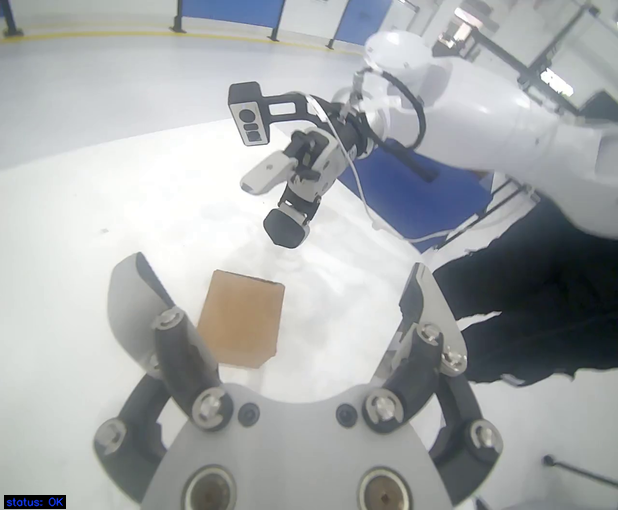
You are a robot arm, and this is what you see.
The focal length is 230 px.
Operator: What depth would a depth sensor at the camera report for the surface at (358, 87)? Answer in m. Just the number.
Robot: 0.23
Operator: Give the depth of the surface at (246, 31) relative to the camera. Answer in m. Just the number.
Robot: 2.78
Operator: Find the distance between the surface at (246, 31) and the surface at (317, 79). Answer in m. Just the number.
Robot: 1.11
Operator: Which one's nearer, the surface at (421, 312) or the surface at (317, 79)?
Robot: surface at (421, 312)
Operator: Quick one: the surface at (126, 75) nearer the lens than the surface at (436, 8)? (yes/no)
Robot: Yes.
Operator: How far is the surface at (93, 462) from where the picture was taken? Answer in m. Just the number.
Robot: 0.19
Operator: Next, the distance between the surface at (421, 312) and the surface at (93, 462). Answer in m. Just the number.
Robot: 0.31
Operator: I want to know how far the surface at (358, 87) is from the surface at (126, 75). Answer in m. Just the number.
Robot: 2.28
